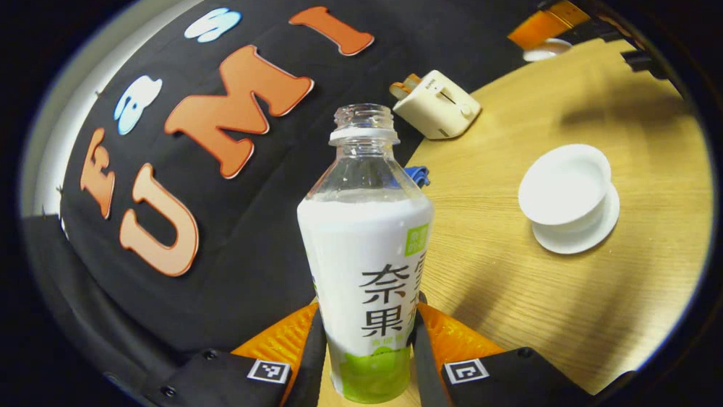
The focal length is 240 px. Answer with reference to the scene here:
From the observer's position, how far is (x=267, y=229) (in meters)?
0.53

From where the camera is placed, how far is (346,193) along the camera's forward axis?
0.09 metres

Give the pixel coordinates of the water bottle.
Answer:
(366, 254)

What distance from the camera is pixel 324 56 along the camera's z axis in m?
0.54

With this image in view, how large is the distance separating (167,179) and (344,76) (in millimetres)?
590

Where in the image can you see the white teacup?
(564, 185)

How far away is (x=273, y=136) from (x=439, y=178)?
0.42 meters

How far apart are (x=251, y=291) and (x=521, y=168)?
0.65 meters

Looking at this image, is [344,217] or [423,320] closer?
[344,217]

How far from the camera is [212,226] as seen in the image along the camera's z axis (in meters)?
0.50

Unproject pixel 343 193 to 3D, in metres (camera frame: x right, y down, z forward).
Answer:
(-0.007, -0.004, 0.085)

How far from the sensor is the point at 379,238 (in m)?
0.08

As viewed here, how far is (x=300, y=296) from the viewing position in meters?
0.55

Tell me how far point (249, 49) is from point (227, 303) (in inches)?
32.81

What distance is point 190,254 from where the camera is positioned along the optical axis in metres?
0.47

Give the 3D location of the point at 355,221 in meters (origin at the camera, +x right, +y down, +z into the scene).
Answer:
(-0.002, 0.007, 0.078)

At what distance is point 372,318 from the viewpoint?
89mm

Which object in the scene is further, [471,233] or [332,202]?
[471,233]

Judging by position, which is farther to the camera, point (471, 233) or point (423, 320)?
point (471, 233)
